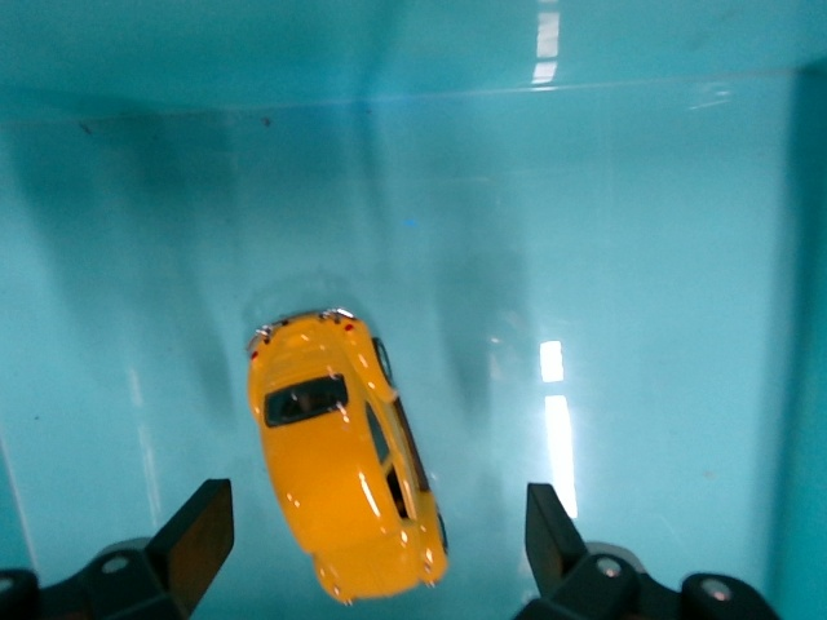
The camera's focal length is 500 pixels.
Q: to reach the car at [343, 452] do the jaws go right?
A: no
